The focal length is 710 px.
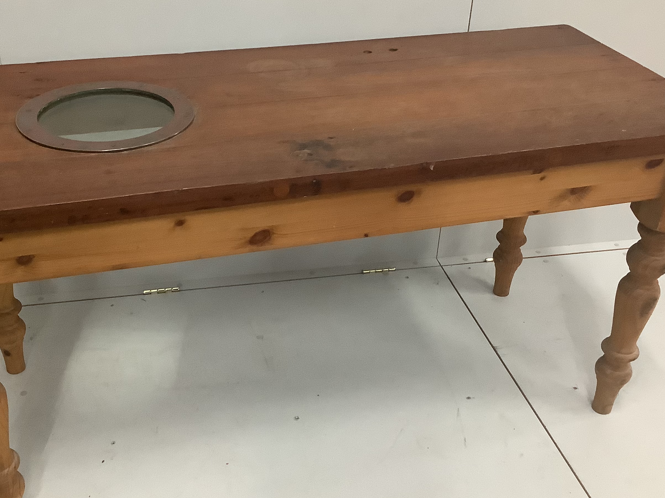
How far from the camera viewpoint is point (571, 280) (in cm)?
197

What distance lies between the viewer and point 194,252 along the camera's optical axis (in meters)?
1.07

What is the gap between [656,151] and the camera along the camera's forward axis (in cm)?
119

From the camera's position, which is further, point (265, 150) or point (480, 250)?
point (480, 250)

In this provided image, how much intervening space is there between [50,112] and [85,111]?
0.19ft

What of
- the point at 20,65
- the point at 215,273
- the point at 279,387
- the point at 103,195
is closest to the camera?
the point at 103,195

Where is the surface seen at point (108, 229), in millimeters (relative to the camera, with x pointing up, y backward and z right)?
(27, -997, -318)

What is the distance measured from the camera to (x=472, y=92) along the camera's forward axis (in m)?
1.29

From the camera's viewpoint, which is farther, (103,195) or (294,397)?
(294,397)

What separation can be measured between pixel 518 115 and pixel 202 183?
1.84 ft

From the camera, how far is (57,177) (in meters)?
0.99

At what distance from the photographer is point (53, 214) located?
936 millimetres

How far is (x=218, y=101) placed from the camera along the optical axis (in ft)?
4.05

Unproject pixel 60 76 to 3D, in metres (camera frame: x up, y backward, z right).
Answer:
(0.32, -1.30, -0.51)

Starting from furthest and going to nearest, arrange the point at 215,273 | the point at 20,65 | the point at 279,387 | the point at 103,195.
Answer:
the point at 215,273
the point at 279,387
the point at 20,65
the point at 103,195

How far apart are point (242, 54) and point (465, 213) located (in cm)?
58

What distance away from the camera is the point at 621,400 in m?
1.60

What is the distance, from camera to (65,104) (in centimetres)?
122

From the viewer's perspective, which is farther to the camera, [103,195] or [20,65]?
[20,65]

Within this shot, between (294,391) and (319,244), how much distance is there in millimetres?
340

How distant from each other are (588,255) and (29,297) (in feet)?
5.05

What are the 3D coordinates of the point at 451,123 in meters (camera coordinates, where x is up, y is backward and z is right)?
(0.21, -1.18, 0.19)

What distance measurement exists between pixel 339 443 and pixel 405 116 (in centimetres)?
68
